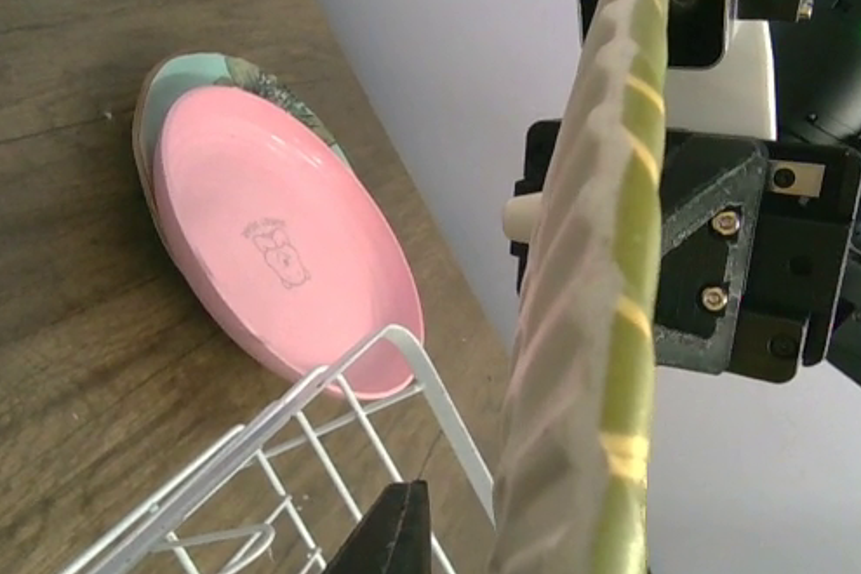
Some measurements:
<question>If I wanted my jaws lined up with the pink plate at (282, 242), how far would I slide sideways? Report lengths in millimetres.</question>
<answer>113 millimetres to the left.</answer>
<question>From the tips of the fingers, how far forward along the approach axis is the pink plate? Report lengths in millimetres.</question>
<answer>300 millimetres.</answer>
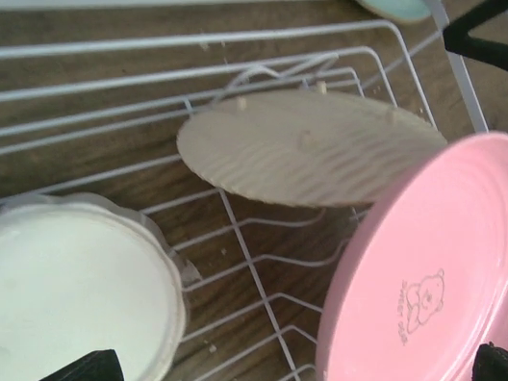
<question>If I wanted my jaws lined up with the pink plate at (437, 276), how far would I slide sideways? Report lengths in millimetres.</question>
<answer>87 millimetres to the right.</answer>
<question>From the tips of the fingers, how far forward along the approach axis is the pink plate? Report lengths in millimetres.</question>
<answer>127 millimetres.</answer>
